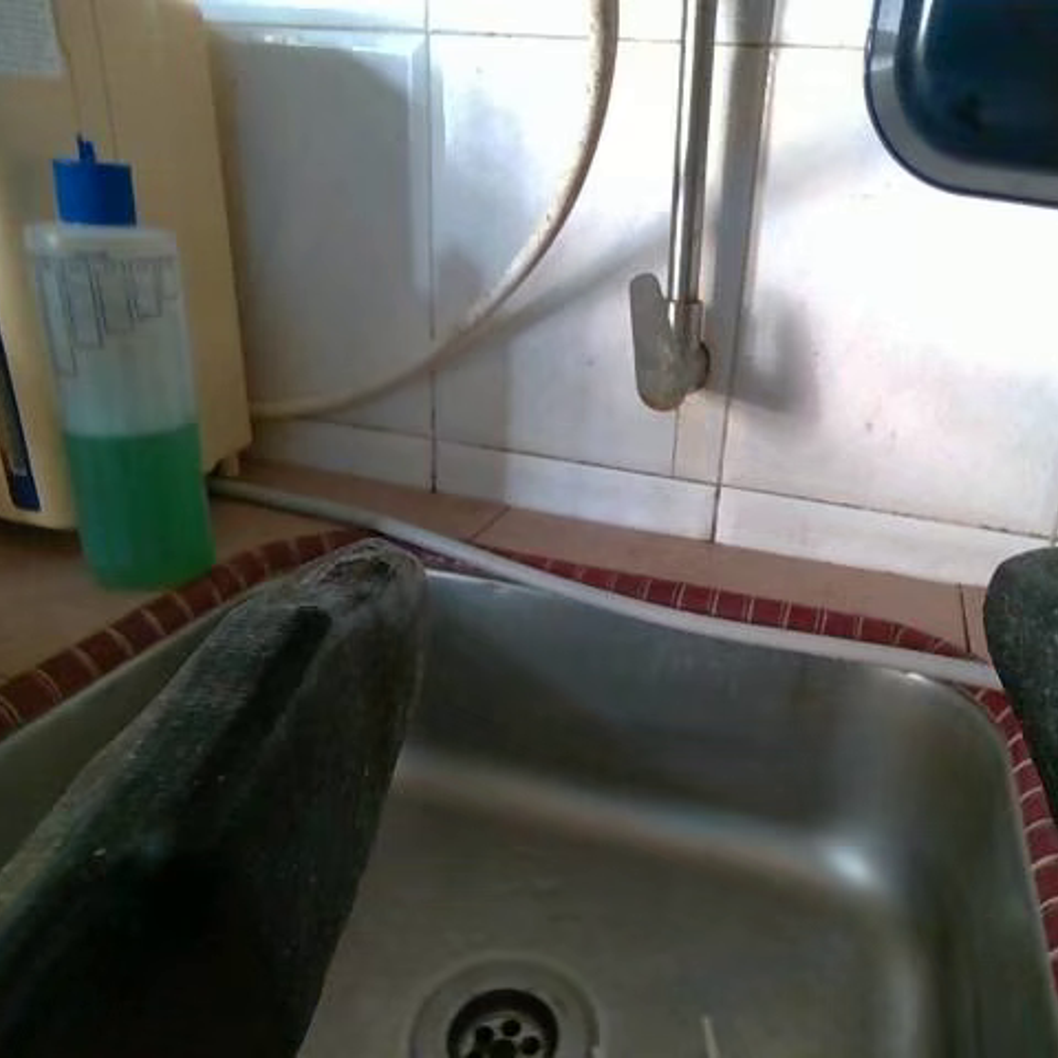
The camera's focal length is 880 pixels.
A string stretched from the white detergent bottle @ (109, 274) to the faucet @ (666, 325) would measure 0.252 m.
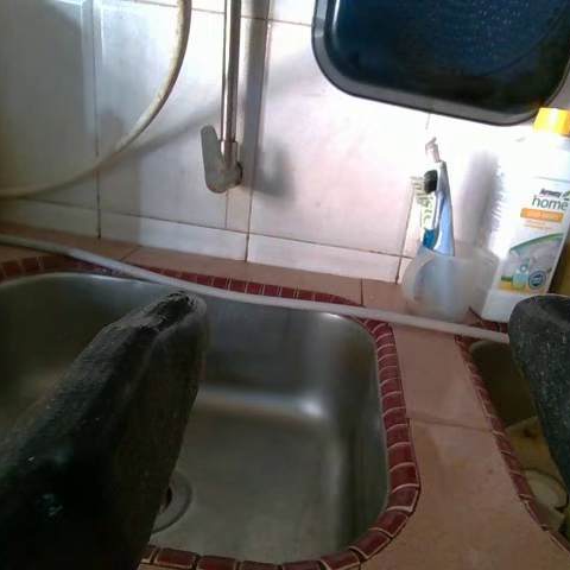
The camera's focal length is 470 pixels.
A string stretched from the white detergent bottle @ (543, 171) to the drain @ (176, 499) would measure 0.480 m.
